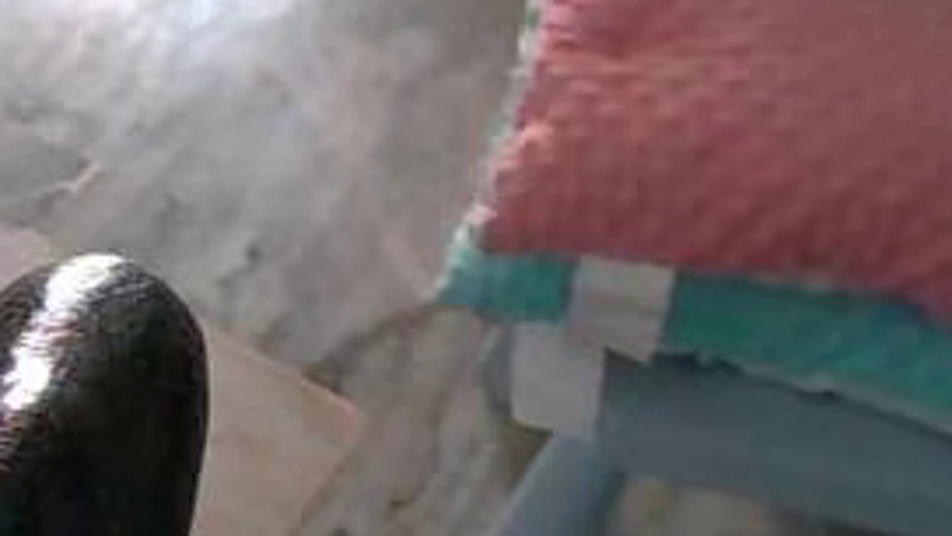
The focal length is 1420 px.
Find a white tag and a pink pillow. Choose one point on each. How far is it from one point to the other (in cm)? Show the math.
White tag: pixel (621, 299), depth ≈ 70.9 cm
Pink pillow: pixel (754, 99), depth ≈ 70.6 cm
Gap across the image ≈ 11.9 cm
Depth gap = 70.9 - 70.6 = 0.3 cm
Straight-line distance = √(gap across the image² + depth gap²) = √(11.9² + 0.3²) = 11.9 cm
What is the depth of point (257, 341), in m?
1.114
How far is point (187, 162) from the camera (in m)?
1.235
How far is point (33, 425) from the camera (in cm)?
7.8
